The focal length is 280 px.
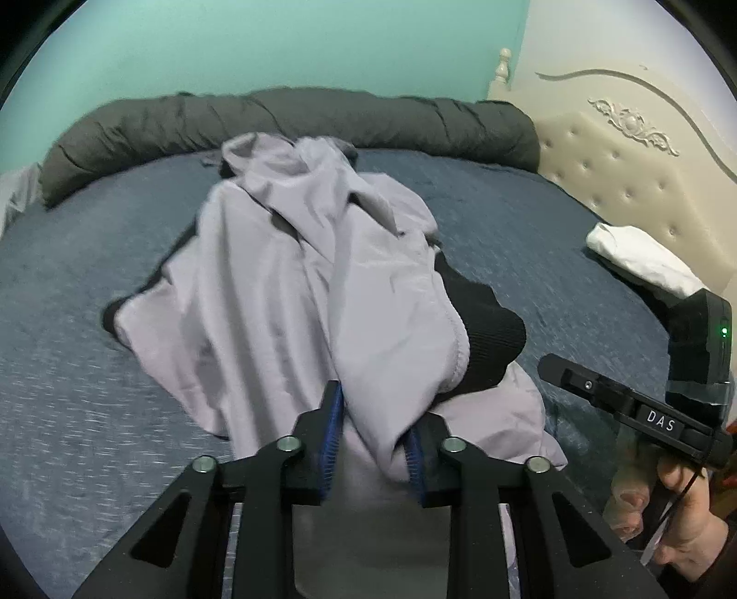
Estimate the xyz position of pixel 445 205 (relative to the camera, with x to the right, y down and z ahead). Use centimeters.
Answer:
(14.9, -21.6, 51.7)

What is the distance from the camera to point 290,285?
0.630ft

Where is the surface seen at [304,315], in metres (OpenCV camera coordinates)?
(-0.041, 0.000, 0.177)

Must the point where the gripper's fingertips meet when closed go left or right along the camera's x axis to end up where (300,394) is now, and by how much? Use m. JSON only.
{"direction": "left", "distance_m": 0.038}

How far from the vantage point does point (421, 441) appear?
0.272ft

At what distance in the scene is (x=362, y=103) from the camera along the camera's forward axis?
692mm

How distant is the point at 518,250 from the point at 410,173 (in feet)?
1.095

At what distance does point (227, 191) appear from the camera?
9.72 inches

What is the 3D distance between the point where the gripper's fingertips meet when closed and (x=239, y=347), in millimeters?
84

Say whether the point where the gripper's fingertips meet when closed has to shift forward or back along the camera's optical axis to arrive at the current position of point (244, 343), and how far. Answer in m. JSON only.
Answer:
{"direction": "forward", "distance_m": 0.032}

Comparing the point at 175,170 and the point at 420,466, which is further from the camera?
the point at 175,170

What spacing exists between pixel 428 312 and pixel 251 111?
80.2 centimetres

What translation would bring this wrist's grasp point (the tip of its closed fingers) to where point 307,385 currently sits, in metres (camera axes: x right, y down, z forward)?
(-0.034, 0.003, 0.021)

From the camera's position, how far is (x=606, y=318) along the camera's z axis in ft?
1.130

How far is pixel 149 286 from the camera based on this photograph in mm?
230

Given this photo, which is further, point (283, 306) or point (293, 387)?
point (283, 306)

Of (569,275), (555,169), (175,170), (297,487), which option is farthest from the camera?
(555,169)

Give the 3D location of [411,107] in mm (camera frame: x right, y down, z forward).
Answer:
(132, -662, 723)

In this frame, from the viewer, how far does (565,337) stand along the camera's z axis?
0.299 metres

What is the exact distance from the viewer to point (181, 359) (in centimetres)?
17.6

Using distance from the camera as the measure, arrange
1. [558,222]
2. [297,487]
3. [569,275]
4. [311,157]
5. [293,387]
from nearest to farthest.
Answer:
[297,487] < [293,387] < [311,157] < [569,275] < [558,222]

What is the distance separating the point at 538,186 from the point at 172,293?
1.018 metres

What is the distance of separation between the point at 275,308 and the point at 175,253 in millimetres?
203

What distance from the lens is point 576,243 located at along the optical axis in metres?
0.519

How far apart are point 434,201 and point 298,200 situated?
14.08 inches

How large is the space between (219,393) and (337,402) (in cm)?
11.2

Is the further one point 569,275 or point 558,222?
point 558,222
